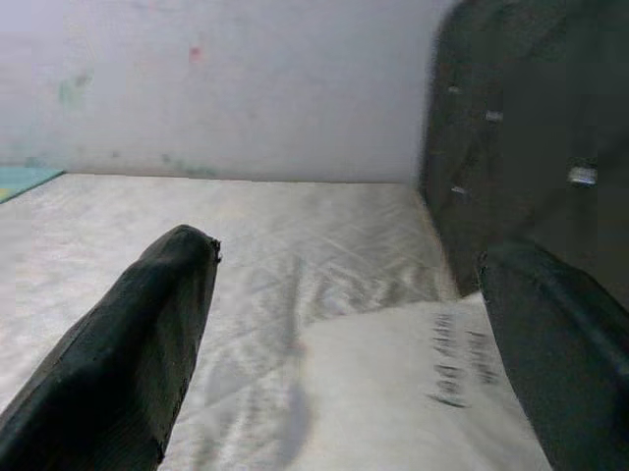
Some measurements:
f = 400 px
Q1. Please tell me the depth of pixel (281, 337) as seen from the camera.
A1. 714 millimetres

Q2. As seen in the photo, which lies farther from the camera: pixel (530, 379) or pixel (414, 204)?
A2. pixel (414, 204)

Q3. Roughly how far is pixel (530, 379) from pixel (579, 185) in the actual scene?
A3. 424 millimetres

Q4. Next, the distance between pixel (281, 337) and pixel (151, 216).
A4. 607 millimetres

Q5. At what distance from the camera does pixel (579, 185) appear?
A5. 424 millimetres

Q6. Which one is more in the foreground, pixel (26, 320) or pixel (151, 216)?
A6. pixel (26, 320)

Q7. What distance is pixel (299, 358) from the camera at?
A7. 549 millimetres

